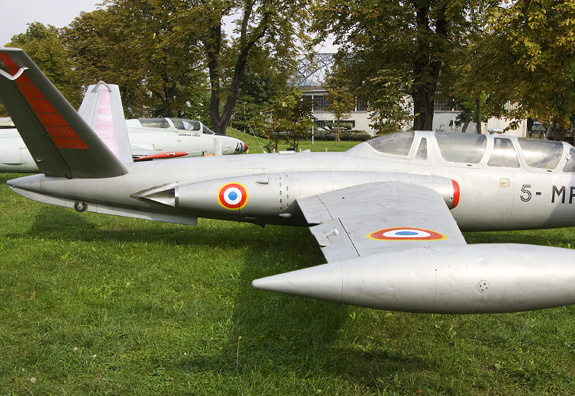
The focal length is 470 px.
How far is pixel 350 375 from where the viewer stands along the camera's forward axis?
4.77 m

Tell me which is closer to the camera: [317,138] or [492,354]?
[492,354]

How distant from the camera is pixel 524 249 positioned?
412 cm

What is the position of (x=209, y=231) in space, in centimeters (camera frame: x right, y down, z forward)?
(-178, 78, 1099)

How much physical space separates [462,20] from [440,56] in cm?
197

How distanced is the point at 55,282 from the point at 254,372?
4082 millimetres

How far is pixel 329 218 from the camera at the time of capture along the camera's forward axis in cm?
637

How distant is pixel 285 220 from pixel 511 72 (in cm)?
896

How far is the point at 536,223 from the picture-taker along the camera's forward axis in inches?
334

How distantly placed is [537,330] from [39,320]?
6.27m

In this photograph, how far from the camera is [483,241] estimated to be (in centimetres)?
967

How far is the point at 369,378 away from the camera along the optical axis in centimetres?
472

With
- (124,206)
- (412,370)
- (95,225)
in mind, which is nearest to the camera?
(412,370)

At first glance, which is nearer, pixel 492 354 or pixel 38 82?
pixel 492 354

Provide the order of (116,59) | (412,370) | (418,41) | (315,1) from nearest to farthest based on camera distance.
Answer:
(412,370) < (418,41) < (315,1) < (116,59)

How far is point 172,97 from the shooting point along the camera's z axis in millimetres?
40665

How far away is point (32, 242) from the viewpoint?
9.63 m

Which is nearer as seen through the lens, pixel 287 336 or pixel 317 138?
pixel 287 336

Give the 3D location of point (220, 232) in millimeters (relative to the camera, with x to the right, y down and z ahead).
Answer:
(-1519, 794, 10880)

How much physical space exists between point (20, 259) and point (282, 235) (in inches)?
194

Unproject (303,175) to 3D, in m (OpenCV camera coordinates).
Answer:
(0.29, -0.40, 8.24)

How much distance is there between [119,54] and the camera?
1425 inches

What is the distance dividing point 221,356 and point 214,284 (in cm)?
225
